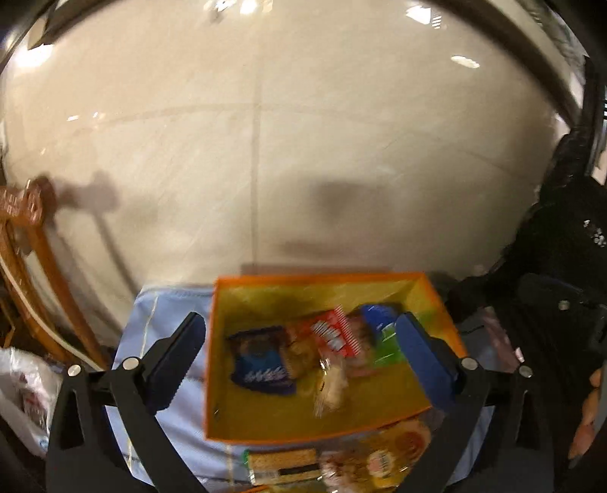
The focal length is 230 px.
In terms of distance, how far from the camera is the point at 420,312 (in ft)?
1.192

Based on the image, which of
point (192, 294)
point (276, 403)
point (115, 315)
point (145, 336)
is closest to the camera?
point (276, 403)

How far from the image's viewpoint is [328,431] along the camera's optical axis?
253 mm

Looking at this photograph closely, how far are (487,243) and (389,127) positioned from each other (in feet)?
1.111

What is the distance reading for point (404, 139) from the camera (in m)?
0.248

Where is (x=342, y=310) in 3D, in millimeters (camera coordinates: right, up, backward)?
(67, -101, -379)

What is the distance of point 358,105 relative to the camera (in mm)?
221

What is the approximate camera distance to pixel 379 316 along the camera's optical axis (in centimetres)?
37.2

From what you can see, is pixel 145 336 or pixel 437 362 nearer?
pixel 437 362

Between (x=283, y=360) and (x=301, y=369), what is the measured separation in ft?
0.095

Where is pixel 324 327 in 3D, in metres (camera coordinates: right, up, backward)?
(0.036, -0.124, -0.362)

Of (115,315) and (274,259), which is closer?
(274,259)

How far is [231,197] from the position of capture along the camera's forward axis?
295 mm

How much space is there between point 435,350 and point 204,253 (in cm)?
35.6

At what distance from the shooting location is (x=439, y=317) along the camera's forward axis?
315 millimetres

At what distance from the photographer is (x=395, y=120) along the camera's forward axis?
232mm

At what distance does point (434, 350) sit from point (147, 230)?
0.395m

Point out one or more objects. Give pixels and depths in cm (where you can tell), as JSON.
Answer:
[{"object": "round orange label", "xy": [383, 455]}, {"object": "flat cracker packet", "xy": [281, 467]}, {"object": "white plastic bag", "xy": [27, 394]}, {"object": "pale tiled floor", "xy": [304, 152], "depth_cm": 26.0}, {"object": "shallow orange-rimmed yellow cardboard box", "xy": [323, 279], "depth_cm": 33.7}, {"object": "red-and-white striped packet", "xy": [334, 334], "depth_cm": 35.3}]
